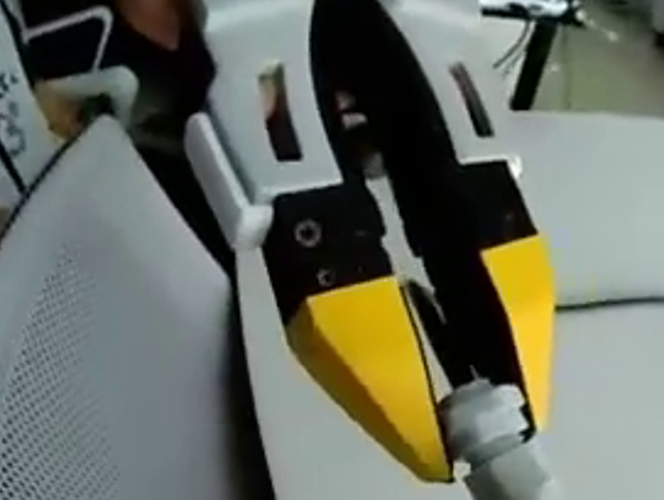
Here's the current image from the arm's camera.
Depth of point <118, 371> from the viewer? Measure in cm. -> 26 centimeters
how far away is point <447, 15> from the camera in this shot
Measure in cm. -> 14 centimeters
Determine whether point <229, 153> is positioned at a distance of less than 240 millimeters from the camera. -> yes
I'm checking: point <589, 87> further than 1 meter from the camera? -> yes
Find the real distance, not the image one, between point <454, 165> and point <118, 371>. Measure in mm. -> 213 millimeters
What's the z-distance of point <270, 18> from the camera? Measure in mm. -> 121 millimeters
